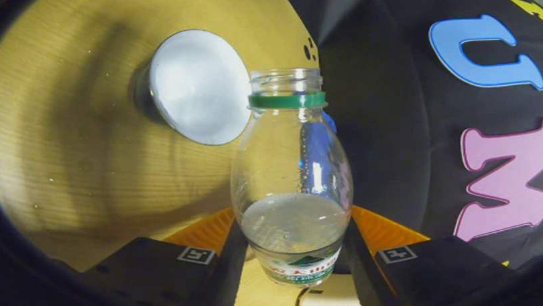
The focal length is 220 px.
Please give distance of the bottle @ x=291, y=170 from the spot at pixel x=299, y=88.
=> about 38 mm
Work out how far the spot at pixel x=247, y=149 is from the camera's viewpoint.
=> about 97 mm
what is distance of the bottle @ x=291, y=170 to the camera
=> about 91 mm
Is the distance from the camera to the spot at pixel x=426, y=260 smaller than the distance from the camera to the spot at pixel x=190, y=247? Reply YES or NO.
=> YES
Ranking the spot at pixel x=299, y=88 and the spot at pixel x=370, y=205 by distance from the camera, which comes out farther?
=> the spot at pixel x=370, y=205
